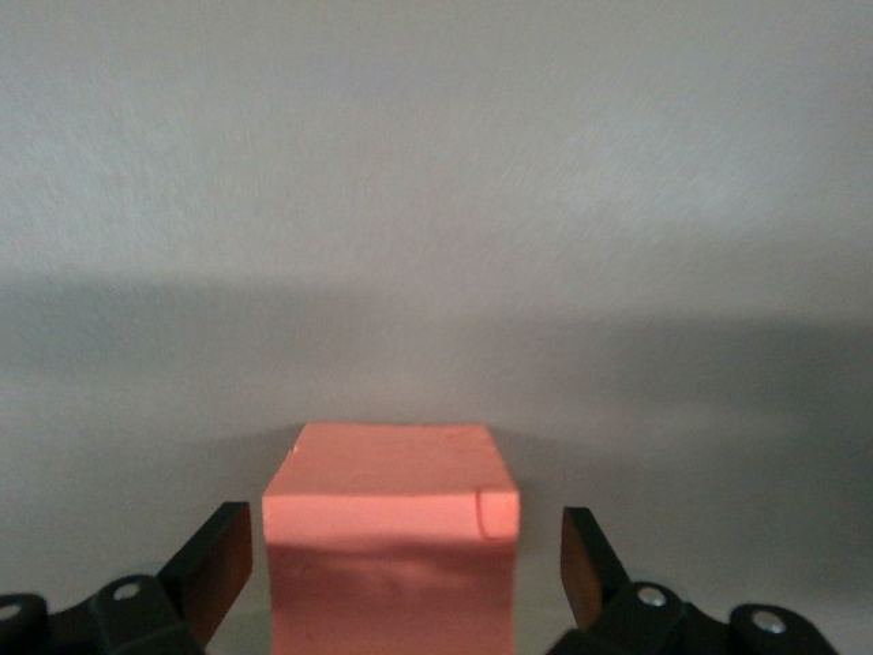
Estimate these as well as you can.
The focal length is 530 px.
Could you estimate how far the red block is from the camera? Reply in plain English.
By my estimate, the red block is 12.8 centimeters from the camera.

